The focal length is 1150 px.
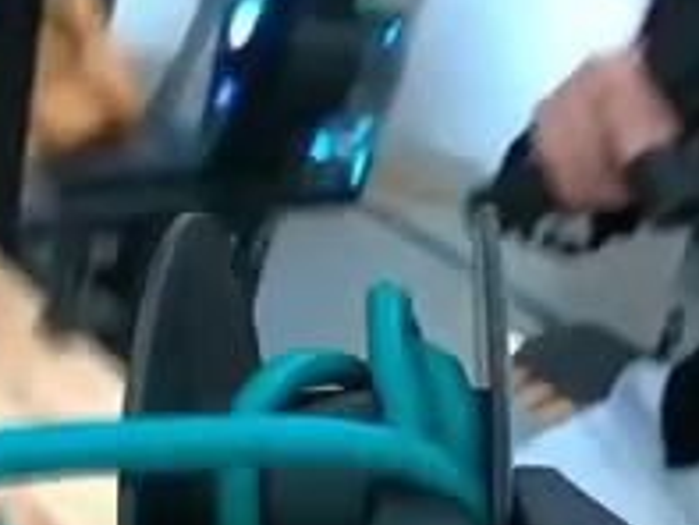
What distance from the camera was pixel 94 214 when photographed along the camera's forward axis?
0.785 meters

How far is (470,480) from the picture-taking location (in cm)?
9.8

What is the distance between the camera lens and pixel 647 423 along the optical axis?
0.838m

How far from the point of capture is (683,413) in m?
0.813

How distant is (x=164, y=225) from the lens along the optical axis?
824 mm

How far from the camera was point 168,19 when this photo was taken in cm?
189.3

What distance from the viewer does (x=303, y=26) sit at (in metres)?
0.836

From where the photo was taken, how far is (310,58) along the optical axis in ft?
2.775

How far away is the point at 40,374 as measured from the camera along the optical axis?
61.9 cm
